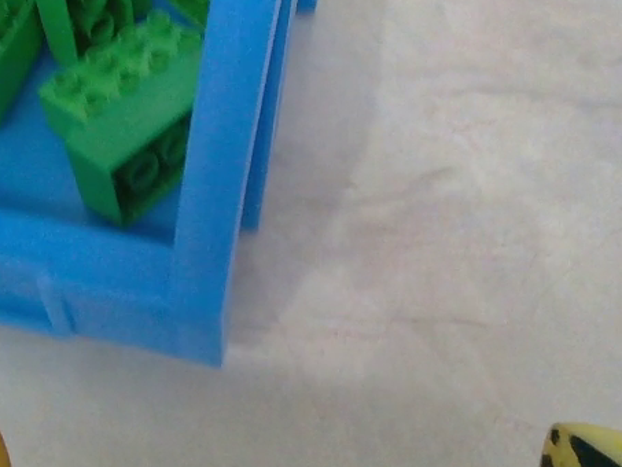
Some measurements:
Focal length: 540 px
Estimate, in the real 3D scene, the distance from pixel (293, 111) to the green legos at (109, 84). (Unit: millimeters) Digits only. 77
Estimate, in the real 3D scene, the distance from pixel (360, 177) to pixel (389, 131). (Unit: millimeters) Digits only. 31
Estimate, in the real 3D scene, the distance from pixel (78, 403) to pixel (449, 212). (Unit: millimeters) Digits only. 147
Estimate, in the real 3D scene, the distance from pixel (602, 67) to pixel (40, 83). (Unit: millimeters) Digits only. 266
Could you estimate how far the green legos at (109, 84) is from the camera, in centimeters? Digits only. 19.3
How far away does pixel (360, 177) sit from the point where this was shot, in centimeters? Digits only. 21.6
